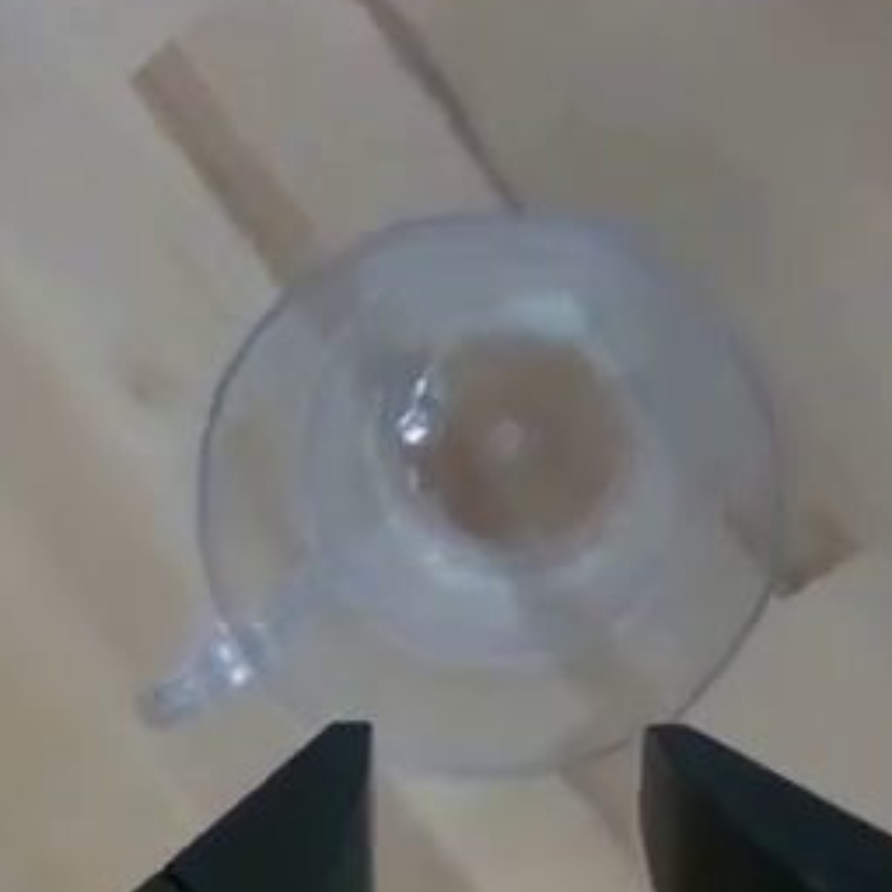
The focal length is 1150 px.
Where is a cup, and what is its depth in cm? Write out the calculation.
Pixel: (491, 480)
Endpoints: (204, 444), (776, 546)
Apparent size = √((776 − 204)² + (546 − 444)²) = 581 px
Physical size ≈ 11.4 cm
Distance from the camera = focal length × physical size / apparent size = 1150 × 11.4 / 581 = 22.6 cm
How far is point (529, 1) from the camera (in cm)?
20.5
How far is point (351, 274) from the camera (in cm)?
21.9
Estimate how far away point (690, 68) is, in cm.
20.4
